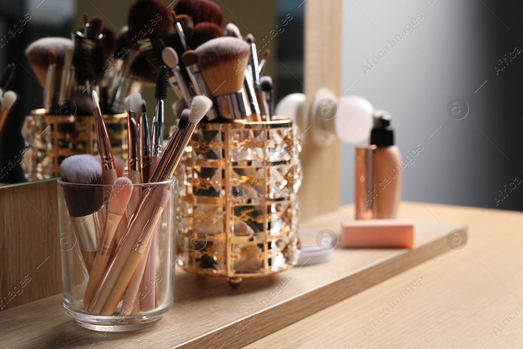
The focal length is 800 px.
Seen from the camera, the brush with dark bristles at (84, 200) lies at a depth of 20.3 inches.
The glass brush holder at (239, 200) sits 23.7 inches from the camera.
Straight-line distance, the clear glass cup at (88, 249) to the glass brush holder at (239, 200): 5.0 inches.
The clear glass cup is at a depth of 20.6 inches.
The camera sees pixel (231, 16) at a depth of 29.4 inches.
